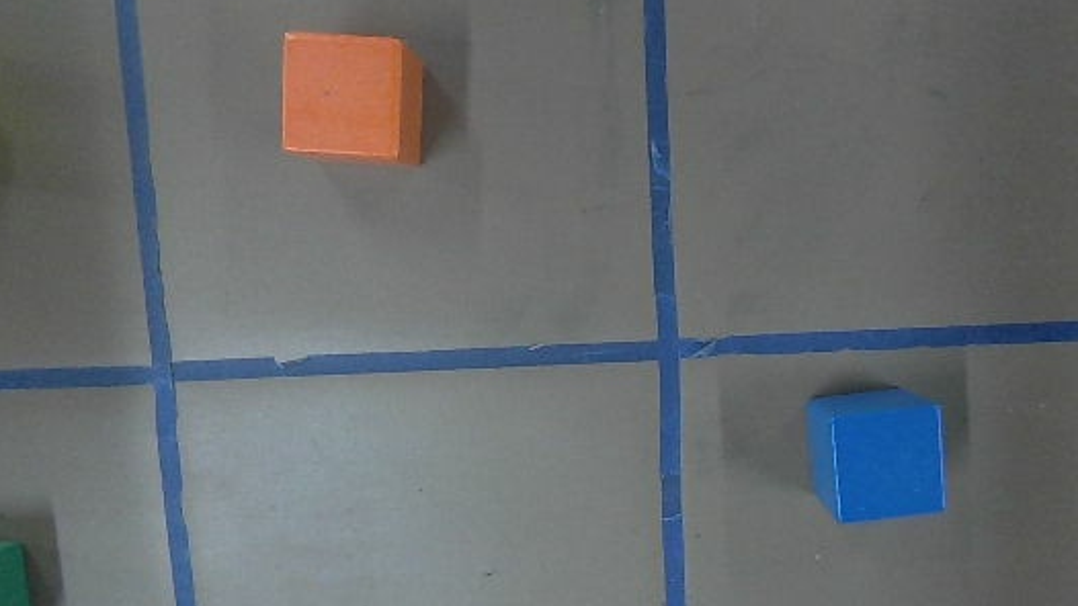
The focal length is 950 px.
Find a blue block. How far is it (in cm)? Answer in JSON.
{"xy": [878, 443], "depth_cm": 41.6}
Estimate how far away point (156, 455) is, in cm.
46.7
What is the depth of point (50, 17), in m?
0.437
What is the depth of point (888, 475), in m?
0.417
